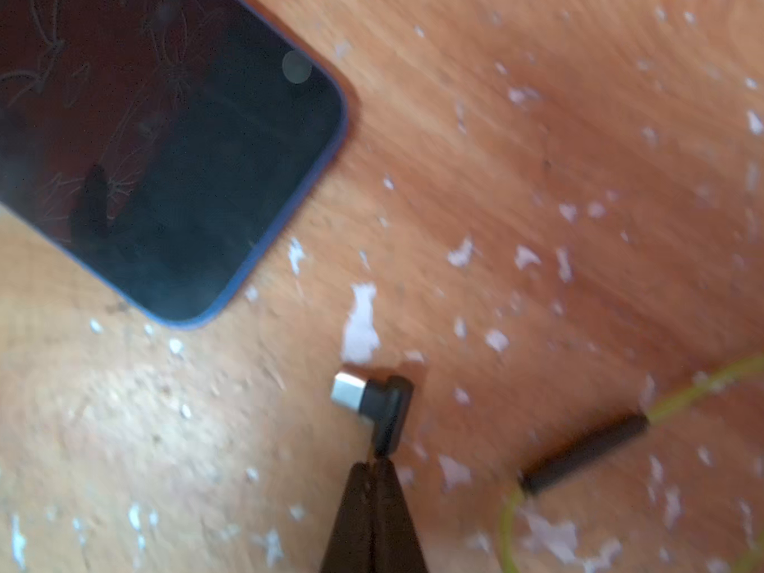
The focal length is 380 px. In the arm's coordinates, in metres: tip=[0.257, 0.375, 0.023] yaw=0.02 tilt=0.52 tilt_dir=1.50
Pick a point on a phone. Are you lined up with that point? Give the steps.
Phone: at (76, 66)
Going straight down, the gripper lands at: (375, 471)
Offset right in the picture ≈ -0.075 m
Offset up in the picture ≈ 0.097 m
Picture right, in the arm's axes = (cos(yaw), sin(yaw)) = (cos(0.02), sin(0.02)) = (1.000, 0.020)
Picture up, in the arm's axes = (-sin(yaw), cos(yaw)) = (-0.020, 1.000)
Move = offset right · picture right + offset up · picture up = -0.075 · (1.000, 0.020) + 0.097 · (-0.020, 1.000) = (-0.077, 0.096) m
New position = tip + move = (0.257, 0.375) + (-0.077, 0.096) = (0.180, 0.471) m
Distance to move = √((-0.077)² + 0.096²) = 0.123 m
Lined up (within 0.02 m)? 0.123 ≥ 0.02, so no
